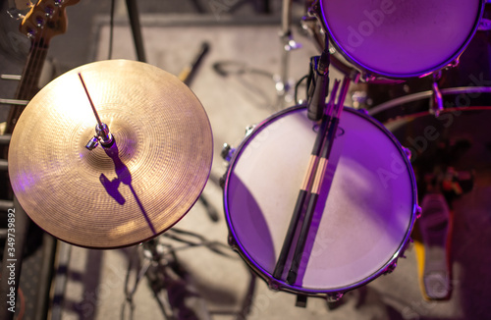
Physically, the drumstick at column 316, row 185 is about 39 cm in length.
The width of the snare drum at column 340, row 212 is 36 cm.
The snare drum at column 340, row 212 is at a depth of 91 cm.
